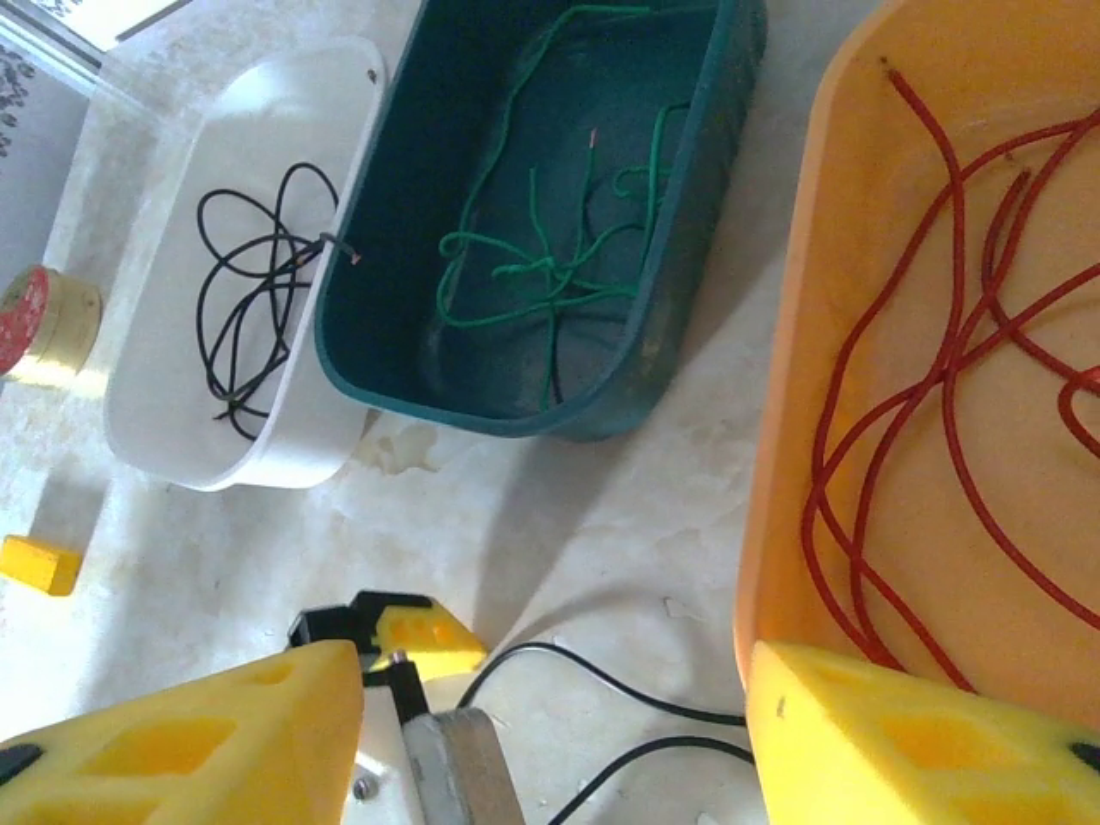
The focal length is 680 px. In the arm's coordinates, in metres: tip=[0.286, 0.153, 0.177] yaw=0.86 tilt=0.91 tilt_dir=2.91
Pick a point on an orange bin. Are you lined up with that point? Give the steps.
Orange bin: pixel (1002, 69)
Going straight down, the gripper lands at: (803, 657)
Error right in the image ≈ 0.091 m
Error up in the image ≈ 0.180 m
Image right, in the arm's axes = (cos(yaw), sin(yaw)) = (cos(0.86), sin(0.86)) = (0.652, 0.758)
Image up, in the arm's axes = (-sin(yaw), cos(yaw)) = (-0.758, 0.652)
Move = error right × image right + error up × image up = 0.091 × (0.652, 0.758) + 0.180 × (-0.758, 0.652) = (-0.077, 0.186) m
Goal = tip + move = (0.286, 0.153) + (-0.077, 0.186) = (0.209, 0.339) m
Length of the move = √((-0.077)² + 0.186²) = 0.201 m
Lined up (within 0.02 m)? 0.201 ≥ 0.02, so no
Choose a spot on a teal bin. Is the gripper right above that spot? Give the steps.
Teal bin: pixel (528, 119)
Going straight down, the gripper lands at: (803, 657)
Error right in the image ≈ -0.104 m
Error up in the image ≈ 0.268 m
Image right, in the arm's axes = (cos(yaw), sin(yaw)) = (cos(0.86), sin(0.86)) = (0.652, 0.758)
Image up, in the arm's axes = (-sin(yaw), cos(yaw)) = (-0.758, 0.652)
Move = error right × image right + error up × image up = -0.104 × (0.652, 0.758) + 0.268 × (-0.758, 0.652) = (-0.271, 0.096) m
Goal = tip + move = (0.286, 0.153) + (-0.271, 0.096) = (0.015, 0.249) m
Length of the move = √((-0.271)² + 0.096²) = 0.288 m
Lined up (within 0.02 m)? 0.288 ≥ 0.02, so no
